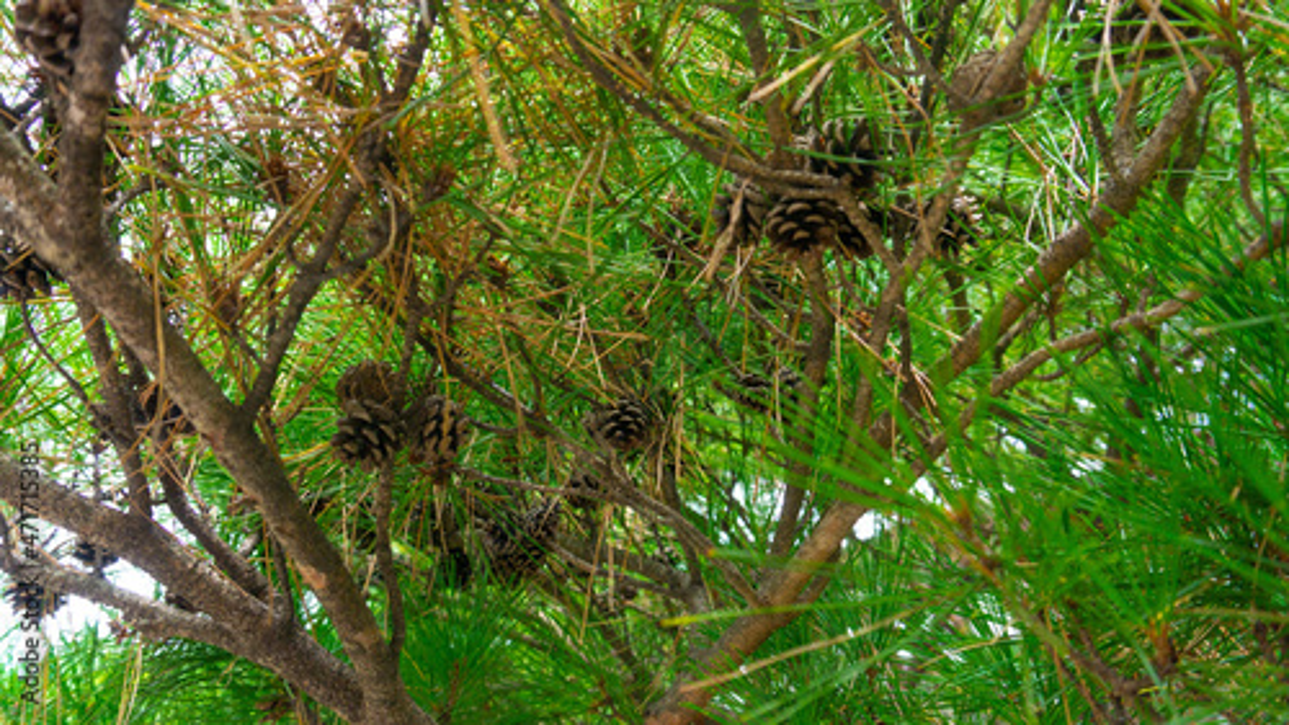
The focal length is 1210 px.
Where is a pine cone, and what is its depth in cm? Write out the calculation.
Position in the image: (813, 228)
Edges: (766, 218), (867, 241)
Size in pixels = √((867 − 766)² + (241 − 218)²) = 104 px
Actual size ≈ 5.0 cm
Depth = focal length × actual size ÷ size in pixels = 1210 × 5.0 ÷ 104 = 58.2 cm
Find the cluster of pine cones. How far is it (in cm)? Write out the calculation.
Position in the image: (826, 215)
Edges: (712, 207), (965, 199)
Size in pixels = √((965 − 712)² + (207 − 199)²) = 253 px
Actual size ≈ 12.4 cm
Depth = focal length × actual size ÷ size in pixels = 1210 × 12.4 ÷ 253 = 59.3 cm
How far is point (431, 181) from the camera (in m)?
0.623
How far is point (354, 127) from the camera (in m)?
0.597
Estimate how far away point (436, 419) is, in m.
0.668
